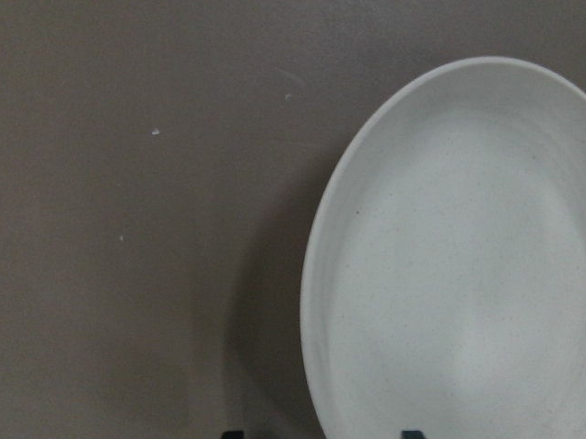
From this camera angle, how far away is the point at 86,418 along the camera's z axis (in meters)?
0.145

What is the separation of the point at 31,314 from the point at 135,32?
0.103 meters

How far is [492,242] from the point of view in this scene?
0.212m

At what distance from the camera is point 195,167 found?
160 mm

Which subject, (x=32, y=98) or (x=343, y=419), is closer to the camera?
(x=32, y=98)

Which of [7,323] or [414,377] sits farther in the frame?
[414,377]

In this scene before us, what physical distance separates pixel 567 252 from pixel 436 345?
9.6 cm

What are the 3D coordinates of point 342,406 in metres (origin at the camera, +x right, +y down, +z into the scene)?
(0.020, 0.075, 0.171)

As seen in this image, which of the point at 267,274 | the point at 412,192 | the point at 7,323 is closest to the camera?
the point at 7,323

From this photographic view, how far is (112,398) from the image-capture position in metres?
0.148

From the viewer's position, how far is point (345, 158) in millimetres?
180

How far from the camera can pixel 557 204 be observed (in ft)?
0.738

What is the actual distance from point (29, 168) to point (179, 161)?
48mm

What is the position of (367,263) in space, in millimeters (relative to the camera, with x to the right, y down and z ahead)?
(32, 19, 185)

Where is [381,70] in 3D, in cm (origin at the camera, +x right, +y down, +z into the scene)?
(3.9, -6.6, 19.1)

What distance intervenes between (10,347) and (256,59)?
0.134 meters

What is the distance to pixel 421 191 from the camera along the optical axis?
197 mm

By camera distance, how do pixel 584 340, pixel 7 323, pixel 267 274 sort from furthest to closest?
pixel 584 340
pixel 267 274
pixel 7 323

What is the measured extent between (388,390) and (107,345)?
114 millimetres

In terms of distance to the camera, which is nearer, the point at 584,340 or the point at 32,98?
the point at 32,98

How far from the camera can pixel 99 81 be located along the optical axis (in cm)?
14.8

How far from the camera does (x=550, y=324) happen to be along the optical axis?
0.726 ft

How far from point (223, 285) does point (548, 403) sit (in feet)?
0.581
